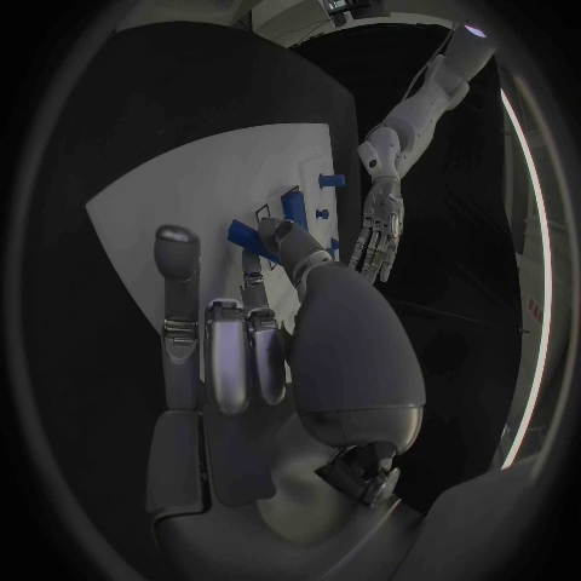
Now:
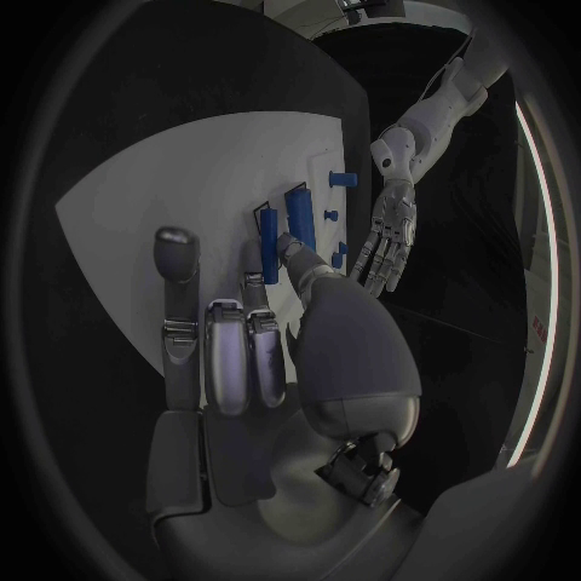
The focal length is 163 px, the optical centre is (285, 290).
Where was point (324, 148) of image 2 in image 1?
[314, 153]
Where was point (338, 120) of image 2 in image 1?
[326, 126]
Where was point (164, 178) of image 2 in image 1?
[180, 186]
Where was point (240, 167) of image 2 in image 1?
[242, 175]
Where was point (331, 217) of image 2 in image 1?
[322, 215]
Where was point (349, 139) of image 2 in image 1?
[336, 142]
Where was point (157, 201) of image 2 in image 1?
[175, 205]
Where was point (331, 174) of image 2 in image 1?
[320, 177]
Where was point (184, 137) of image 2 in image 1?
[195, 151]
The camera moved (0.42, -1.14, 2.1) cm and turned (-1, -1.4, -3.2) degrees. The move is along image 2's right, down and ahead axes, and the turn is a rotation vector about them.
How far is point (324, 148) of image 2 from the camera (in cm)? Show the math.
Match in image 1: (314, 153)
Lens distortion: too large to triangulate
Estimated depth ≈ 21.4 cm
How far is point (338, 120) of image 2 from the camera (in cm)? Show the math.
Match in image 1: (326, 126)
Lens distortion: too large to triangulate
Estimated depth ≈ 23.7 cm
